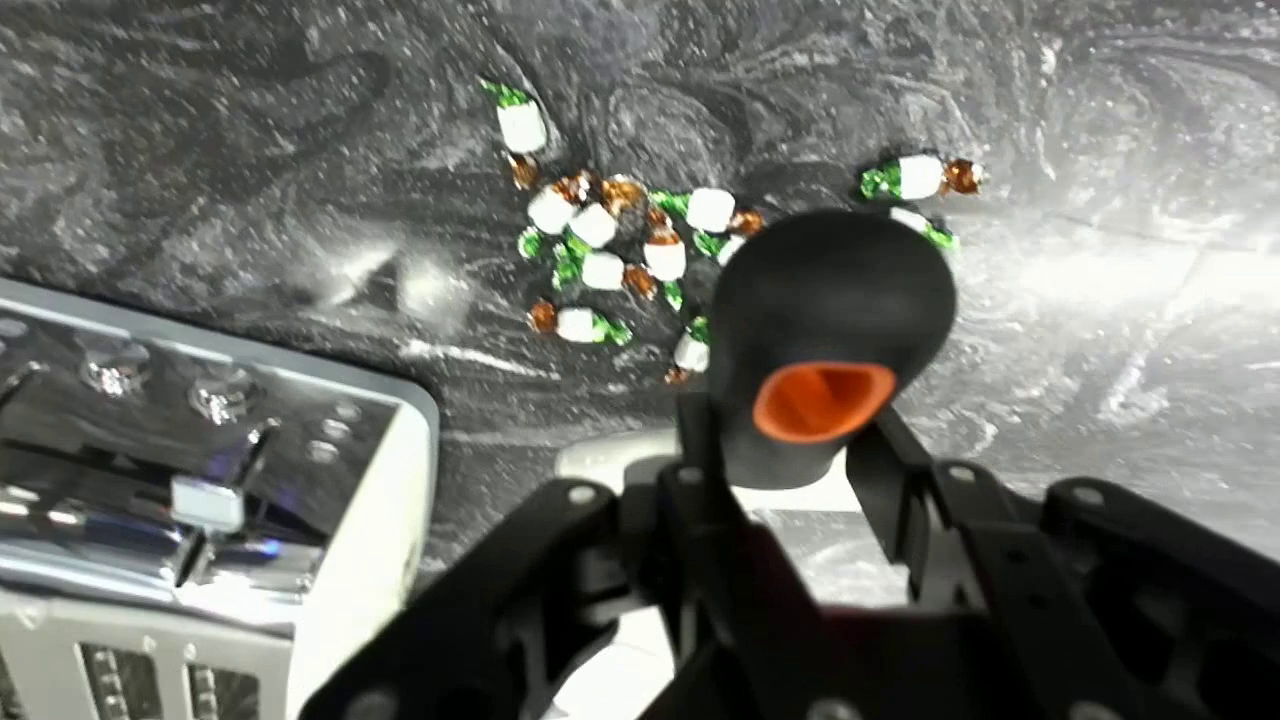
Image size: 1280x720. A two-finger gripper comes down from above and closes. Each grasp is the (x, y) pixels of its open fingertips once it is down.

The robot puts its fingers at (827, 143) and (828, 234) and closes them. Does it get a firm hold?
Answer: No

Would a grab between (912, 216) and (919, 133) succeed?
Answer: Yes

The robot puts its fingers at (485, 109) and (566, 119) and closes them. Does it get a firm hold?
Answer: Yes

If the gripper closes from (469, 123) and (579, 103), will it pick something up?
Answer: Yes

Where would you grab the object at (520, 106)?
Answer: [[479, 89], [570, 144]]

